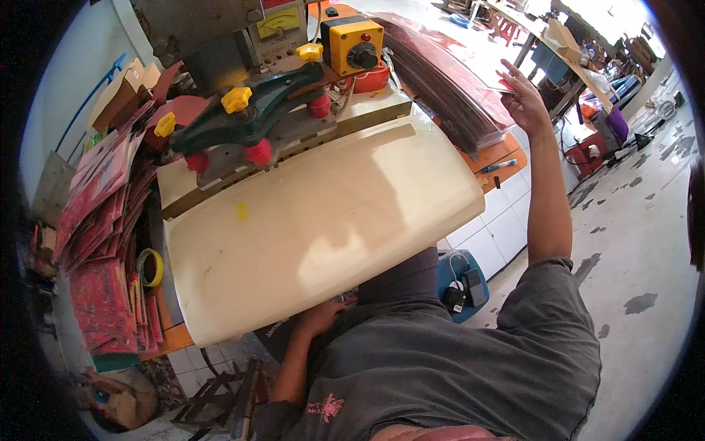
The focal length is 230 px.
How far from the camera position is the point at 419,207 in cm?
40.9

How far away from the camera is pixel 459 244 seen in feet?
4.120

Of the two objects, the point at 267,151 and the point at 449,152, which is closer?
the point at 267,151

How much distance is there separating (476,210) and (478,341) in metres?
0.284

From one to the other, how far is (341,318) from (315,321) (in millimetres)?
61

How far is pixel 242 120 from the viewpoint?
0.239 m

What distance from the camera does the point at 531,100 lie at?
0.293 m

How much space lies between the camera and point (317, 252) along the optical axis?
37.7 cm

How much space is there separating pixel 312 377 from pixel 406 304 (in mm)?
285

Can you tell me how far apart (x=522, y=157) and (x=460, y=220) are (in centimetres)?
29.6

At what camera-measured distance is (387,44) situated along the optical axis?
517mm

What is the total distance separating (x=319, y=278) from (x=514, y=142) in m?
0.599

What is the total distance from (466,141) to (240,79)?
477 mm

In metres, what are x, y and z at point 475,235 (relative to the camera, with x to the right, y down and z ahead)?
(0.717, 0.129, 1.280)

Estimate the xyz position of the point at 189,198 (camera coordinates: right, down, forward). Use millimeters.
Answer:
(-330, -31, 343)

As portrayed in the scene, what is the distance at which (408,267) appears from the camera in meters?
0.564

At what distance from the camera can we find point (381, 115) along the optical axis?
43.6cm

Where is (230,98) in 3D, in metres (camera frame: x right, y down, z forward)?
(-0.143, -0.128, 0.192)

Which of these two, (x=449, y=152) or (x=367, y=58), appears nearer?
(x=367, y=58)

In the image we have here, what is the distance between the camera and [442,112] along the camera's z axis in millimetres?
493
